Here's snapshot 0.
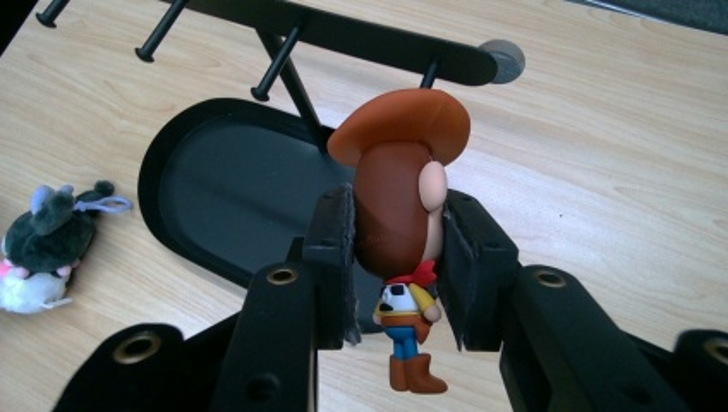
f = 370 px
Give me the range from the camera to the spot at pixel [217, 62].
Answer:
400mm.
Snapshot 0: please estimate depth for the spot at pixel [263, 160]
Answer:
361mm.
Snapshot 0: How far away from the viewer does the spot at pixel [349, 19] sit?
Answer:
156mm.
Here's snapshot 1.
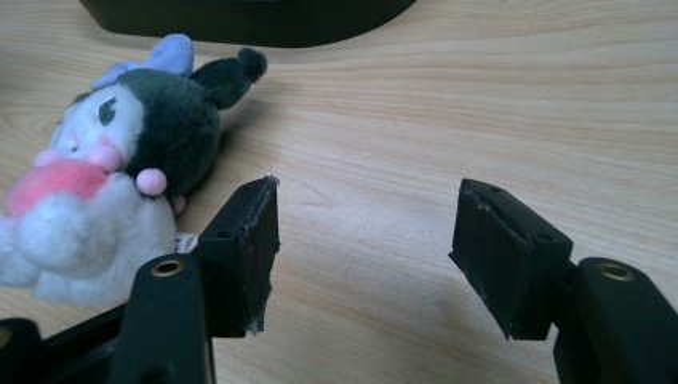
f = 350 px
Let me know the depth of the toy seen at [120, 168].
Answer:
125mm.
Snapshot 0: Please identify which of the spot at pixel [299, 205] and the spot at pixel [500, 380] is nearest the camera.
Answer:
The spot at pixel [500, 380].
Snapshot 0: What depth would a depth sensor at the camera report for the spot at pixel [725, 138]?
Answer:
313mm.
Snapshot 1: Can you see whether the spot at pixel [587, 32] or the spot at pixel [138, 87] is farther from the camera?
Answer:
The spot at pixel [587, 32].
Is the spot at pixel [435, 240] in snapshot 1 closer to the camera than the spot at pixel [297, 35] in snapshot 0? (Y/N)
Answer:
Y.
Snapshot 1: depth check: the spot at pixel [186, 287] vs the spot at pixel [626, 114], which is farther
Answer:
The spot at pixel [626, 114].
